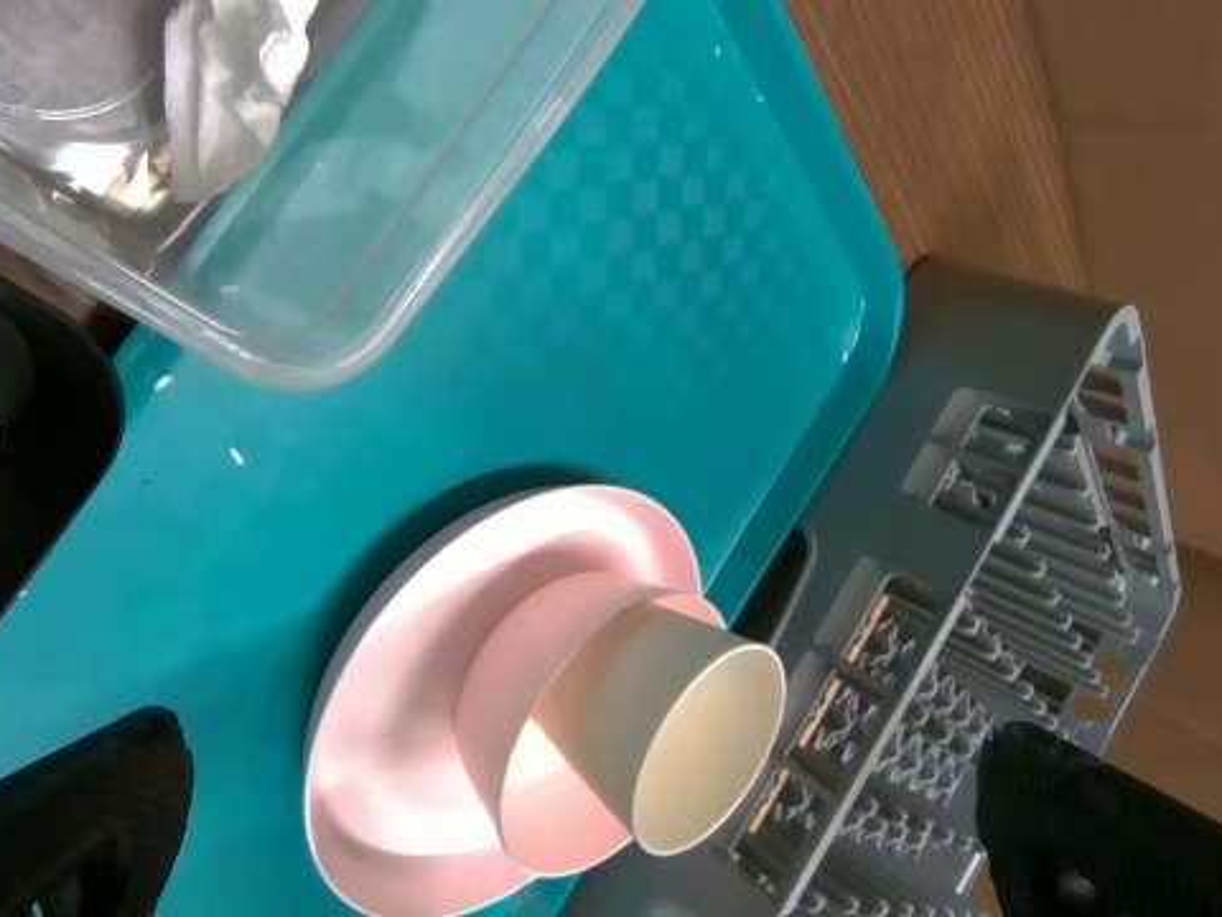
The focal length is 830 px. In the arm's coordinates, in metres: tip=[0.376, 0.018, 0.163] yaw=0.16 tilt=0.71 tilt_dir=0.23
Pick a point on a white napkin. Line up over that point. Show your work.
White napkin: at (238, 42)
Where the gripper would land: (157, 386)
Error right in the picture ≈ 0.019 m
Error up in the picture ≈ 0.079 m
Picture right, in the arm's axes = (cos(yaw), sin(yaw)) = (cos(0.16), sin(0.16)) = (0.987, 0.159)
Picture up, in the arm's axes = (-sin(yaw), cos(yaw)) = (-0.159, 0.987)
Move = error right * picture right + error up * picture up = 0.019 * (0.987, 0.159) + 0.079 * (-0.159, 0.987) = (0.006, 0.081) m
New position = tip + move = (0.376, 0.018) + (0.006, 0.081) = (0.382, 0.099) m
Distance to move = sqrt(0.006^2 + 0.081^2) = 0.081 m
Lined up before the move (within 0.02 m)? 0.081 >= 0.02, so no
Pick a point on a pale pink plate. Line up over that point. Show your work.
Pale pink plate: at (395, 816)
Where the gripper would land: (157, 386)
Error right in the picture ≈ 0.050 m
Error up in the picture ≈ -0.185 m
Picture right, in the arm's axes = (cos(yaw), sin(yaw)) = (cos(0.16), sin(0.16)) = (0.987, 0.159)
Picture up, in the arm's axes = (-sin(yaw), cos(yaw)) = (-0.159, 0.987)
Move = error right * picture right + error up * picture up = 0.050 * (0.987, 0.159) + (-0.185) * (-0.159, 0.987) = (0.079, -0.175) m
New position = tip + move = (0.376, 0.018) + (0.079, -0.175) = (0.455, -0.157) m
Distance to move = sqrt(0.079^2 + (-0.175)^2) = 0.192 m
Lined up before the move (within 0.02 m)? 0.192 >= 0.02, so no
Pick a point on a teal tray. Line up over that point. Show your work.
Teal tray: at (645, 347)
Where the gripper would land: (157, 386)
Error right in the picture ≈ 0.177 m
Error up in the picture ≈ -0.022 m (measured in the arm's xy plane; from this camera angle, the point appears above the landing spot)
Picture right, in the arm's axes = (cos(yaw), sin(yaw)) = (cos(0.16), sin(0.16)) = (0.987, 0.159)
Picture up, in the arm's axes = (-sin(yaw), cos(yaw)) = (-0.159, 0.987)
Move = error right * picture right + error up * picture up = 0.177 * (0.987, 0.159) + (-0.022) * (-0.159, 0.987) = (0.178, 0.006) m
New position = tip + move = (0.376, 0.018) + (0.178, 0.006) = (0.554, 0.024) m
Distance to move = sqrt(0.178^2 + 0.006^2) = 0.178 m
Lined up before the move (within 0.02 m)? 0.178 >= 0.02, so no
